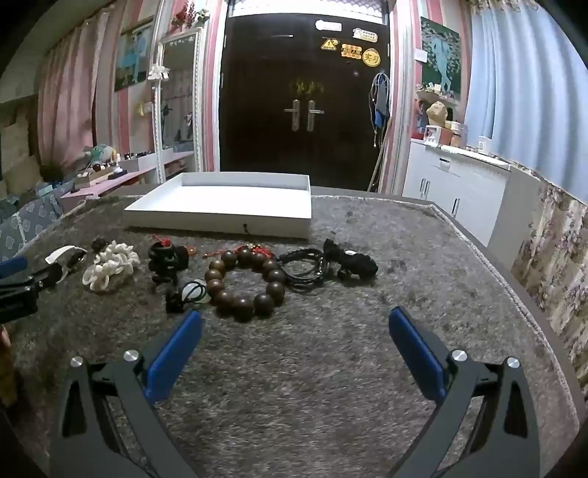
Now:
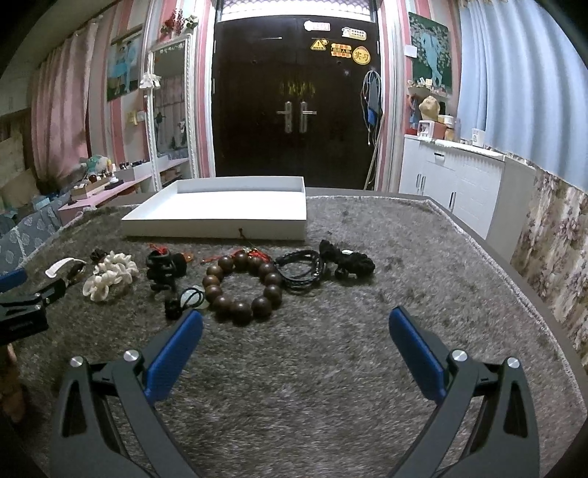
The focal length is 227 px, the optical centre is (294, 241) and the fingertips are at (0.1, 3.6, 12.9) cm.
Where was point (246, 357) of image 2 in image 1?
[246, 353]
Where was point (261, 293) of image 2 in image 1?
[264, 290]
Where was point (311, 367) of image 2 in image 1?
[312, 366]
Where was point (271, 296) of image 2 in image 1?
[274, 293]
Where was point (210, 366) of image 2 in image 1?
[210, 361]
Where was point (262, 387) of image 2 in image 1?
[262, 384]
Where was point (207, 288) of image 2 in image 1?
[209, 282]
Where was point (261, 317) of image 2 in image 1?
[263, 313]
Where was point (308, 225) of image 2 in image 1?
[313, 224]
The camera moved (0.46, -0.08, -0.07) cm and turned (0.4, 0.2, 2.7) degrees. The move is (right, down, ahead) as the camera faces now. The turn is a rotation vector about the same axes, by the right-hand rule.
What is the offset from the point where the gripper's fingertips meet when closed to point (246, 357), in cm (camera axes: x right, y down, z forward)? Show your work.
Match in image 1: (246, 353)
Lens distortion: too large to triangulate
Estimated depth ≈ 16.3 cm
Right of the camera ≈ -3.9 cm
Down from the camera ≈ 9.4 cm
Offset = (right, down, depth) − fingertips = (-3.9, 9.4, 16.3) − (0.1, 3.6, 12.9) = (-4.0, 5.8, 3.4) cm
Between the fingers? no
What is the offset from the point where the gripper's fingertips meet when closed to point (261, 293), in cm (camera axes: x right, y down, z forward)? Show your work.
Match in image 1: (264, 290)
Lens distortion: small
Without the rotation = (264, 290) rotated by (-0.4, -0.2, -2.7) degrees = (266, 293)
Shift in x = 266 − 261 = 5 px, too small to triangulate
Estimated depth ≈ 23.3 cm
Right of the camera ≈ -3.5 cm
Down from the camera ≈ 5.5 cm
Offset = (right, down, depth) − fingertips = (-3.5, 5.5, 23.3) − (0.1, 3.6, 12.9) = (-3.6, 1.9, 10.4) cm
Between the fingers? no
